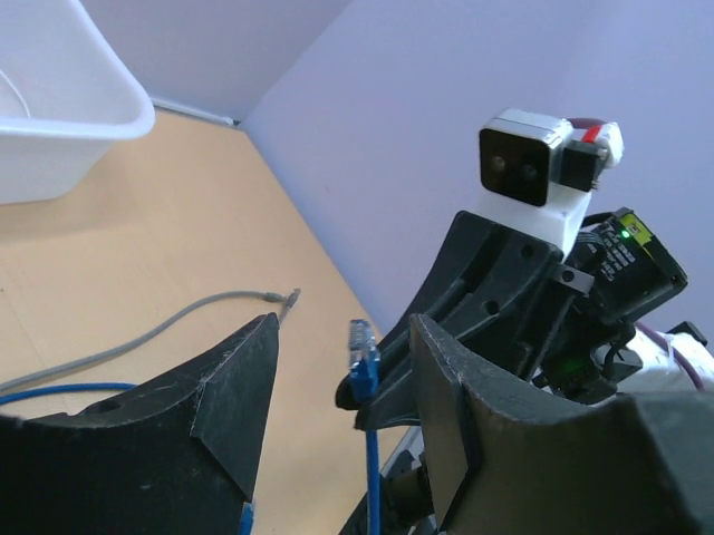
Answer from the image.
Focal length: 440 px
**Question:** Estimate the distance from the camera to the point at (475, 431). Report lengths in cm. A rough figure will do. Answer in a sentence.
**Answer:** Along the camera's viewing axis, the point at (475, 431) is 7 cm out.

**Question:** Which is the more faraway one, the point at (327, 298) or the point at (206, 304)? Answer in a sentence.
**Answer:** Checking the point at (327, 298) against the point at (206, 304), the farther from the camera turns out to be the point at (327, 298).

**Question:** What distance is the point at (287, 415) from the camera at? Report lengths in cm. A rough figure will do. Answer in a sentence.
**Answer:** Relative to the camera, the point at (287, 415) sits at a depth of 57 cm.

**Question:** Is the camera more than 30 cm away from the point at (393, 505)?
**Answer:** yes

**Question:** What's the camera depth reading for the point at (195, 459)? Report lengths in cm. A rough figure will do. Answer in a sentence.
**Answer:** Relative to the camera, the point at (195, 459) sits at a depth of 8 cm.

